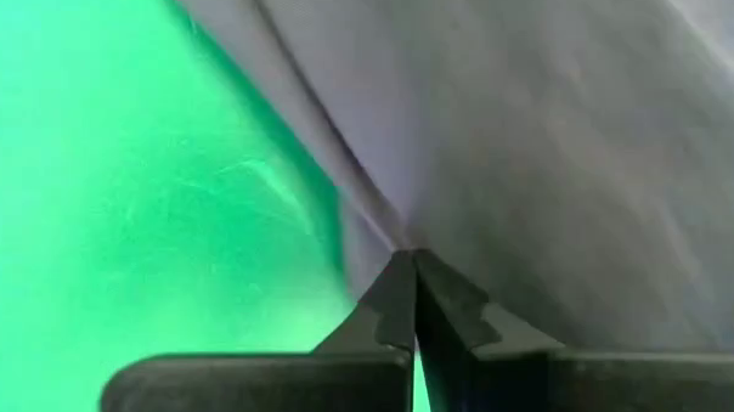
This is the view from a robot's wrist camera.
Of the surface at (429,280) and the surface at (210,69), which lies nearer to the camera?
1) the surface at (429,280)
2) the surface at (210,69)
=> 1
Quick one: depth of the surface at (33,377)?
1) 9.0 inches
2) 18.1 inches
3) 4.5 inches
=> 3
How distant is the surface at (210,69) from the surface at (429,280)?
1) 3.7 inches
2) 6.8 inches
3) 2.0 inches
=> 1
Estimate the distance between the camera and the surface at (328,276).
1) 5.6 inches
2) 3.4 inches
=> 1
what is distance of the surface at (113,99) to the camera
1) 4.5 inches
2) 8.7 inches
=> 1
